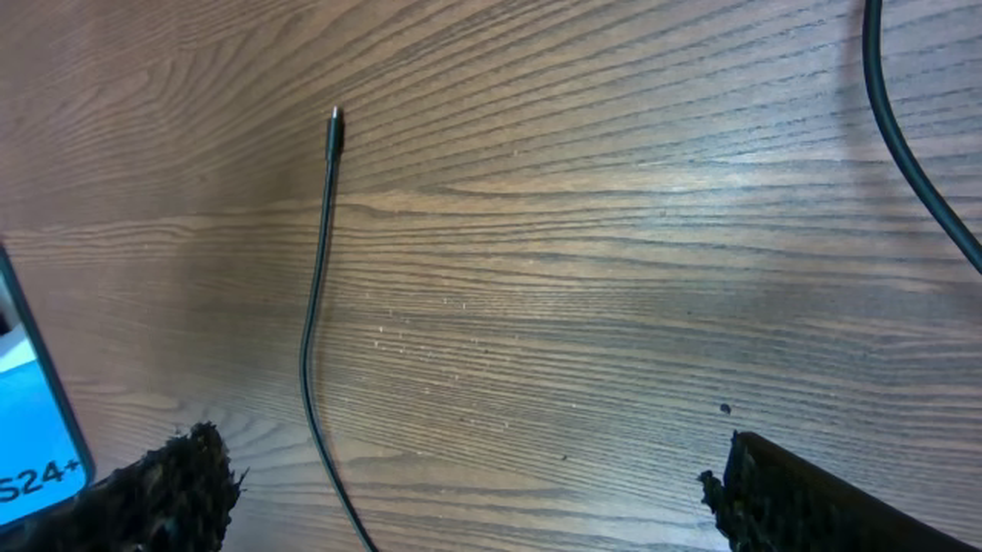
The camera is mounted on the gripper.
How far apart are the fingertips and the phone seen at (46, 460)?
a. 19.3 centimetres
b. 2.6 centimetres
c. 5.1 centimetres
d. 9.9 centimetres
a
